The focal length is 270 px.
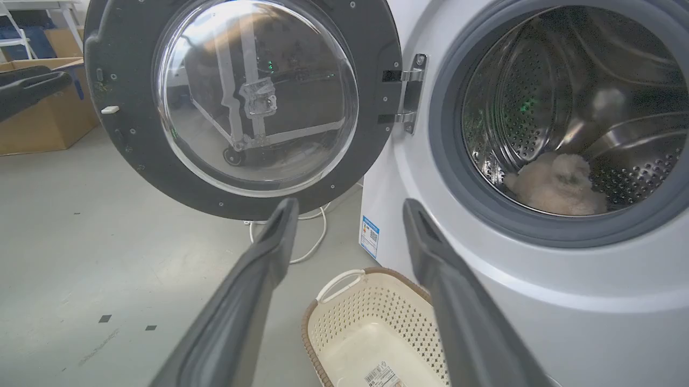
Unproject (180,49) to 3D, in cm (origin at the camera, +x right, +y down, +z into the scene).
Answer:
(-20.5, -18.0, 32.5)

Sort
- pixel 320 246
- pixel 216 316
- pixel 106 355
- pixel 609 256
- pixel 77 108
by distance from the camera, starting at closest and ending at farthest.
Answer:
pixel 216 316, pixel 609 256, pixel 106 355, pixel 320 246, pixel 77 108

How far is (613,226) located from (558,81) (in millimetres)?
456

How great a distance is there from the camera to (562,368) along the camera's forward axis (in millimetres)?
374

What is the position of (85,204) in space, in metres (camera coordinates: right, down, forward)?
(-0.964, 0.049, 0.949)

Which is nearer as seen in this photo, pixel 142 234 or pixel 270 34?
pixel 270 34

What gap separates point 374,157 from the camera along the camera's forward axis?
0.516m

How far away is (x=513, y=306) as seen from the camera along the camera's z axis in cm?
41.4

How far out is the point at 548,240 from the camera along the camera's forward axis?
364 millimetres

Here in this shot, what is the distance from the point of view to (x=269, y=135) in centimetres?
37.3

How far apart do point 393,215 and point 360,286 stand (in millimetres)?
174

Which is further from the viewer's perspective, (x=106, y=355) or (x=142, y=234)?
(x=142, y=234)

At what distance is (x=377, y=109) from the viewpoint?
46.6 centimetres

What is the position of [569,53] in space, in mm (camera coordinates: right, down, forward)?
(504, -308, 559)

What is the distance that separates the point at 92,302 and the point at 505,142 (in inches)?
45.47

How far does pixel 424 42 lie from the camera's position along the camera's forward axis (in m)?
0.440

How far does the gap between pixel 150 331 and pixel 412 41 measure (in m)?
0.812

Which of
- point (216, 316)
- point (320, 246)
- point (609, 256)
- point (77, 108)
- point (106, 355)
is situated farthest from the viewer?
point (77, 108)

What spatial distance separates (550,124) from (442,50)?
0.415 meters

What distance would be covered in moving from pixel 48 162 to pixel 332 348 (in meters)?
1.652

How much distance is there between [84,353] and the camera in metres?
0.524

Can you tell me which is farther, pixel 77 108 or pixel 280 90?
pixel 77 108

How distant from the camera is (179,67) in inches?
13.07
